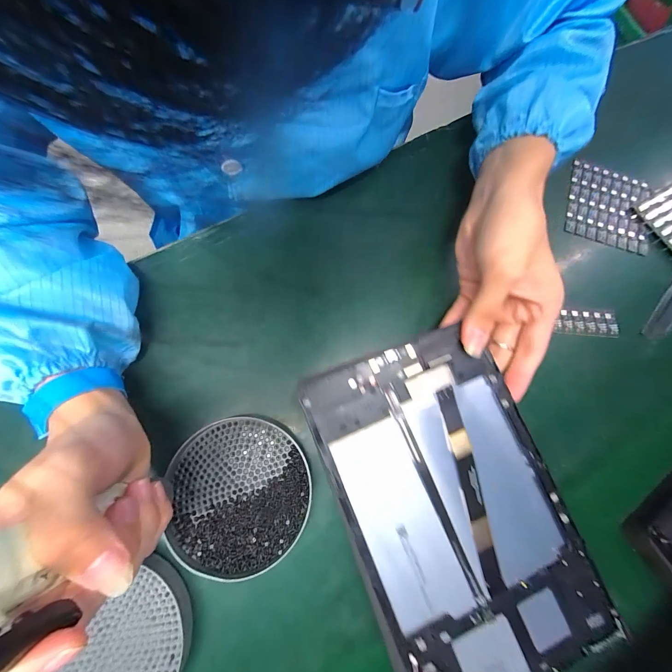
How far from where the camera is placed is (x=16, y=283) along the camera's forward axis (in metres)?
0.213

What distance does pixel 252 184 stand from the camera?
0.287 metres

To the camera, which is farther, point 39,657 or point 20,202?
point 20,202

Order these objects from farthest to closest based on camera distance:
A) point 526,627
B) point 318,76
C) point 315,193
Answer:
point 315,193 > point 318,76 > point 526,627

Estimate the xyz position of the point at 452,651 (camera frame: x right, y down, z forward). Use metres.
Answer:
(0.078, 0.212, 0.193)

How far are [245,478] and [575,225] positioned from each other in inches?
17.33

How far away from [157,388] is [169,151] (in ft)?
0.686

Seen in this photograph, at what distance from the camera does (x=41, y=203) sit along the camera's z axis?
0.251 metres

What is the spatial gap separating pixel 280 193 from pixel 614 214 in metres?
0.394

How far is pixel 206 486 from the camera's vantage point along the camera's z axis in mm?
236

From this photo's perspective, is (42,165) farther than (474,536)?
Yes

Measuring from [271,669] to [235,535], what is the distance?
0.338 feet

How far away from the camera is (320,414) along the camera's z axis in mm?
213

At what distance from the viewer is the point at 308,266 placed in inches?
12.13

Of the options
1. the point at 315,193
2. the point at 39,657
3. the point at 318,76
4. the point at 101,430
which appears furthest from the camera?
the point at 315,193

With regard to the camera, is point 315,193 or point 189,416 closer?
point 189,416

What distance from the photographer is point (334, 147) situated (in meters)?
0.274

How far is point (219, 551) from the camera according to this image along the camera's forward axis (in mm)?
222

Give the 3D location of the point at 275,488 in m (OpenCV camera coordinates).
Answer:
(-0.050, 0.126, 0.237)

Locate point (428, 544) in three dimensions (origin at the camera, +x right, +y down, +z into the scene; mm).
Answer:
(65, 148, 203)

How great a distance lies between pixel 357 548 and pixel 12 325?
277mm

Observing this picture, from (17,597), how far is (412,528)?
205 millimetres

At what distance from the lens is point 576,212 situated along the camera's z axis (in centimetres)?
34.0
